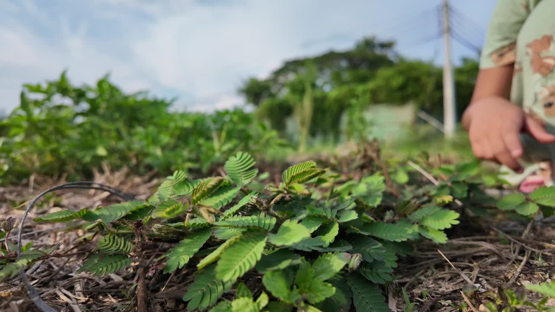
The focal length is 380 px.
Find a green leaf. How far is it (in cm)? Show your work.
Pixel: (249, 221)
Edge pixels: (214, 223), (275, 221)
Apparent size = √((275 − 214)² + (223 − 221)²) = 61 px
Real size ≈ 3.5 cm
Distance from the camera = focal length × real size / apparent size = 380 × 3.5 / 61 = 21.8 cm
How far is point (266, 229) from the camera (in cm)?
21.8
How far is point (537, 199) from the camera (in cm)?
32.0
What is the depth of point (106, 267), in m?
0.24
